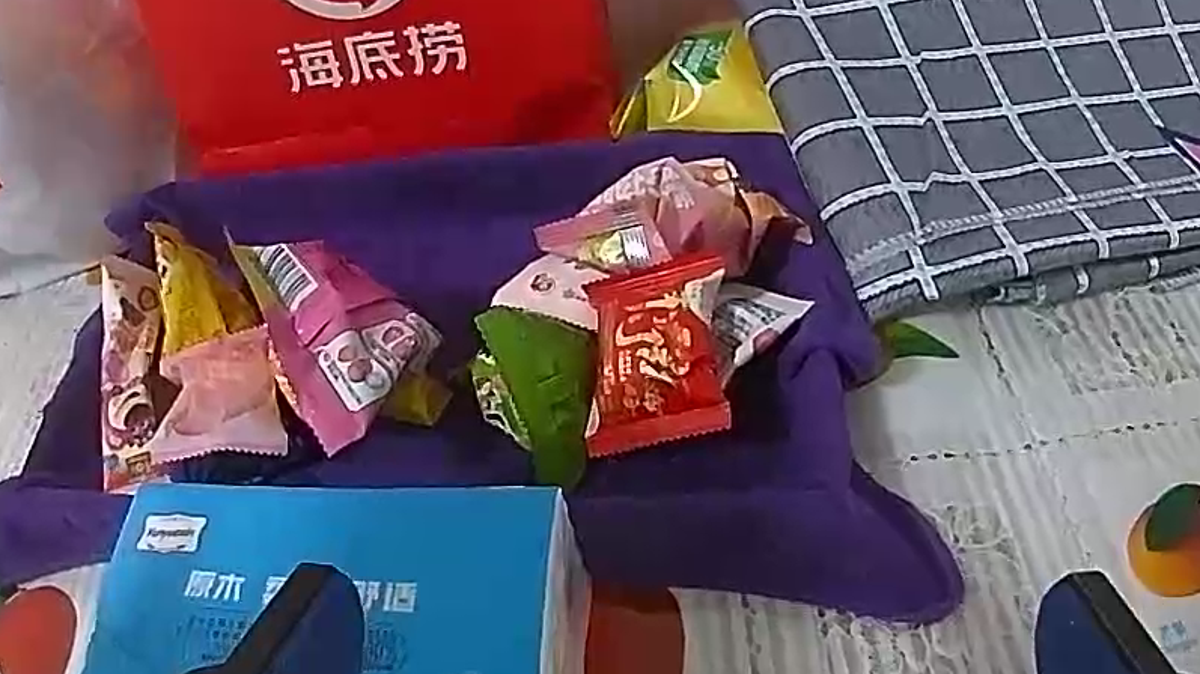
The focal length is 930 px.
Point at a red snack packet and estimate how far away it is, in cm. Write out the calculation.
Position in the image: (661, 379)
Opposite edges: (652, 269), (659, 443)
Apparent span = √((659 - 652)² + (443 - 269)²) = 174 px
Actual span ≈ 6.5 cm
Distance from the camera = focal length × actual span / apparent span = 930 × 6.5 / 174 = 34.7 cm
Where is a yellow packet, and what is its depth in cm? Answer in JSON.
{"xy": [702, 88], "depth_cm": 45.1}
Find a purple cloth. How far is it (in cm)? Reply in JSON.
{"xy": [761, 509], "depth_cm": 29.3}
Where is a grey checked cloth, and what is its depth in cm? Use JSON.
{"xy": [1087, 88], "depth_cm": 44.4}
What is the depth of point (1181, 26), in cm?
45.9
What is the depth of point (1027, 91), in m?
0.440
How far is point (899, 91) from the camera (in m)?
0.431
